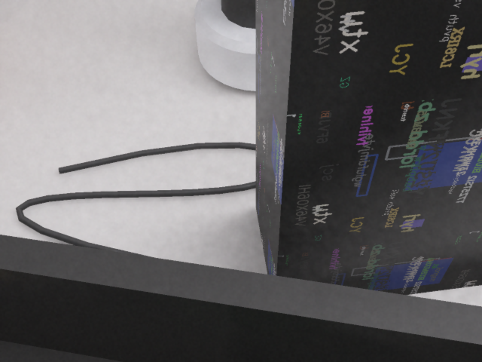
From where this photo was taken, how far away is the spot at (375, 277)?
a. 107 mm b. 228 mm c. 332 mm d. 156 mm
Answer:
b
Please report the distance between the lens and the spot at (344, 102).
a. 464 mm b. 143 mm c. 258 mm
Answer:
b
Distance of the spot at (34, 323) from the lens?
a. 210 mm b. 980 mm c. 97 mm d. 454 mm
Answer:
a
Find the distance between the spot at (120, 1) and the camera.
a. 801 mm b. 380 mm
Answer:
b
